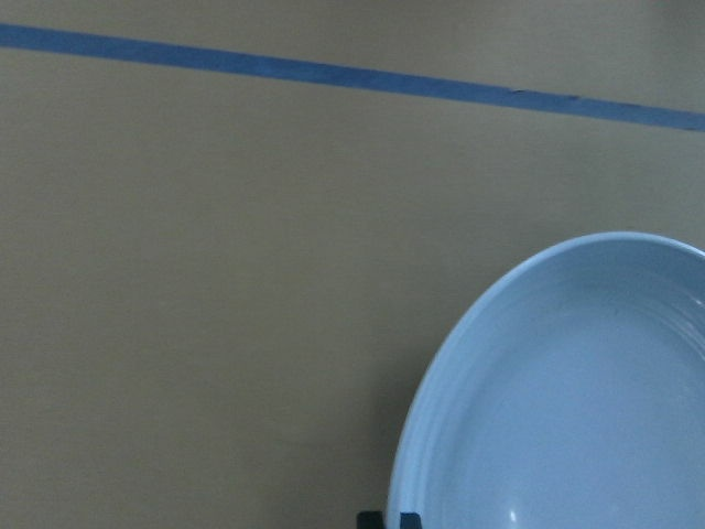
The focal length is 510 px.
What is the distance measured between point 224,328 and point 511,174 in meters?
0.157

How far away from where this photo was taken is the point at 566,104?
0.887 feet

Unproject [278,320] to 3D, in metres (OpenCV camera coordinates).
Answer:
(-0.032, 0.023, 0.220)

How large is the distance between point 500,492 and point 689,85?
25.3 cm

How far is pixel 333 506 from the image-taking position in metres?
0.209

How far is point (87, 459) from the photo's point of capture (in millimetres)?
194

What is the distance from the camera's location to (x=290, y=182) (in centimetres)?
23.0

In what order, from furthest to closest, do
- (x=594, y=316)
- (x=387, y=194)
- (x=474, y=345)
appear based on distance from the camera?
(x=387, y=194)
(x=594, y=316)
(x=474, y=345)

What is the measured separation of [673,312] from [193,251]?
0.665 ft

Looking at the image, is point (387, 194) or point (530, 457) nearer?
point (530, 457)

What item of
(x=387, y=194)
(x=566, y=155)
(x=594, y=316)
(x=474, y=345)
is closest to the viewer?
(x=474, y=345)

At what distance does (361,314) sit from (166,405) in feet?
0.289

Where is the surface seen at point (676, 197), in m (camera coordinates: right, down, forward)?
(0.175, -0.038, 0.276)

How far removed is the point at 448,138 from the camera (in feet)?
0.824

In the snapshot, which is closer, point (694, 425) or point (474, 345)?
point (474, 345)

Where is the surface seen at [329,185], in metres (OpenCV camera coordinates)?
(-0.011, -0.037, 0.234)

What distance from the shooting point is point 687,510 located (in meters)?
0.211

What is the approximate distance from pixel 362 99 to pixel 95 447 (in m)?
0.187

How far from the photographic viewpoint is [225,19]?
9.29 inches

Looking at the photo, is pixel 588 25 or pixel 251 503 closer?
pixel 251 503

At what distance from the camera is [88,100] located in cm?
21.7

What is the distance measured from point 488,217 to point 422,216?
1.34 inches

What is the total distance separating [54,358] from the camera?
0.647 ft
